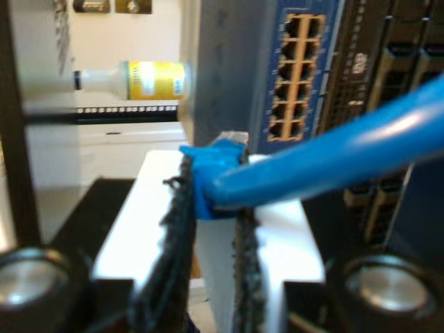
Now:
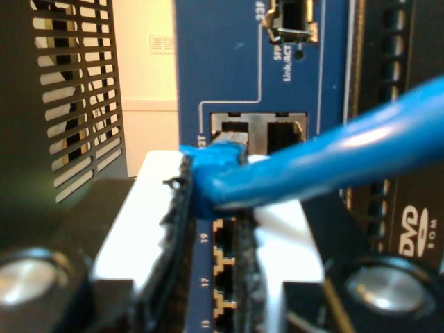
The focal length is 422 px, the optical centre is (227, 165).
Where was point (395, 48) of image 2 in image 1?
[371, 4]
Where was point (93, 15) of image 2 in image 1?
out of view
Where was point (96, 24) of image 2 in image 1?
out of view
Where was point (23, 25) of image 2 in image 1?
out of view
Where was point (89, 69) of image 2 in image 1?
out of view
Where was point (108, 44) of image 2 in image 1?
out of view
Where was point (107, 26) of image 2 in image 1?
out of view
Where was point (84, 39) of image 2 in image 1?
out of view
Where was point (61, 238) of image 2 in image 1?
on the gripper
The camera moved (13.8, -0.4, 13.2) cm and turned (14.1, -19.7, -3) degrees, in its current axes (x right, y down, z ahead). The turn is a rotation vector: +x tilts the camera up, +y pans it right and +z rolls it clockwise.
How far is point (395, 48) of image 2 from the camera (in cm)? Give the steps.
In image 1: (371, 4)
Lens distortion: small
Corrected for the turn = (371, 4) rotated by (-14.1, 19.7, 3) degrees = (553, 108)
Shift in x = 553 - 395 = 158 px
Pixels from centre = 553 - 227 = 326 px
Depth = (focal length * move right - pixels from centre * move ahead) / shift = (422 * 13.8 - 326 * 13.2) / 158 = (5823.6 - 4303.2) / 158 = 1520.4 / 158 = 9.6 cm
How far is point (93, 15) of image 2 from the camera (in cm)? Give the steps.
In image 1: out of view, so can't triangulate
Estimated depth ~ 44.7 cm
